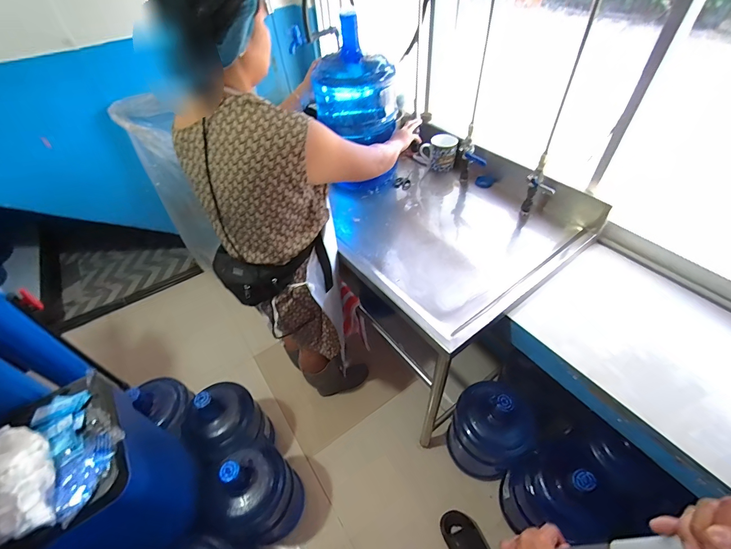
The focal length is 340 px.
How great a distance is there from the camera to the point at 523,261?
3.736 feet

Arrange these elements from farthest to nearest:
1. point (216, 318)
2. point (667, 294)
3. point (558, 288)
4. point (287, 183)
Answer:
1. point (216, 318)
2. point (558, 288)
3. point (667, 294)
4. point (287, 183)

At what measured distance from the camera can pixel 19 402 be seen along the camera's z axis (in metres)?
0.82

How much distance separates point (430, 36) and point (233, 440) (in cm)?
156.9

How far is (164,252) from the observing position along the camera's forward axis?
227.9 centimetres

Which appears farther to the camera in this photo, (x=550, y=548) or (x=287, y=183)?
(x=287, y=183)

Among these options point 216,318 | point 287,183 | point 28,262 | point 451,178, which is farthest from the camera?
point 28,262

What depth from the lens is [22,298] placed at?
1046 millimetres

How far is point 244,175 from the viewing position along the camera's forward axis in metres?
0.66

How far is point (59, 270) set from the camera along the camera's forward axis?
2121mm

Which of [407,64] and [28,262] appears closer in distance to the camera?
[407,64]

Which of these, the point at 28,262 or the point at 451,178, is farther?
the point at 28,262

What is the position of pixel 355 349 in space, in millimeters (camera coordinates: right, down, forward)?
(-49, 359, 1643)

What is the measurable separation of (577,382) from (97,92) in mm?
1981

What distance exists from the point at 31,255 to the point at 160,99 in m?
1.46

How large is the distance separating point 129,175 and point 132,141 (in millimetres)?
195

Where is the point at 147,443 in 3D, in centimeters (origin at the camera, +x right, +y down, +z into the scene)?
(-60.6, 46.9, 95.0)

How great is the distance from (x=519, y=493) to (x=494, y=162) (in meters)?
1.05

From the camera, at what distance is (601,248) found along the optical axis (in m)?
0.99

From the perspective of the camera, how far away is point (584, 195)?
0.94 metres

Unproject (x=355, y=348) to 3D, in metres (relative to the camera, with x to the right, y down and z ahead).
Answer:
(-0.047, 0.354, 1.639)

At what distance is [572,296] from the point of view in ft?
3.59

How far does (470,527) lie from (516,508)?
191mm
